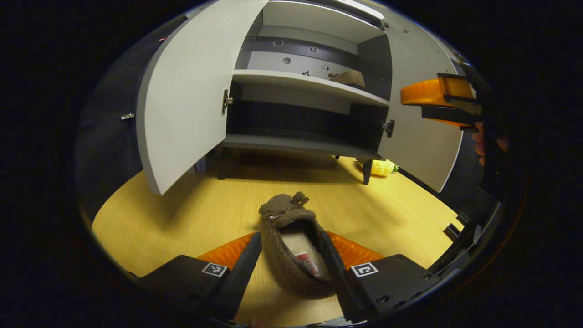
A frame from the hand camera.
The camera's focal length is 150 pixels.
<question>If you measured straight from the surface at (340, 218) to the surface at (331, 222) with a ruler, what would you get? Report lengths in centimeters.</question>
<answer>about 3.0 cm</answer>
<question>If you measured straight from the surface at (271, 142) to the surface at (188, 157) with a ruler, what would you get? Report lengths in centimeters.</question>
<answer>about 22.1 cm</answer>
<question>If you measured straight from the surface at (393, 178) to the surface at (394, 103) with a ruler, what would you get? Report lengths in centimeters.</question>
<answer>about 40.9 cm</answer>
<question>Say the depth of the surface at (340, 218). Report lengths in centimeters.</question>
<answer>about 30.2 cm</answer>
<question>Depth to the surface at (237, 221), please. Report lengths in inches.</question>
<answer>about 10.1 in</answer>
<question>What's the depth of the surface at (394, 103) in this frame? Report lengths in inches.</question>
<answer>about 12.6 in</answer>
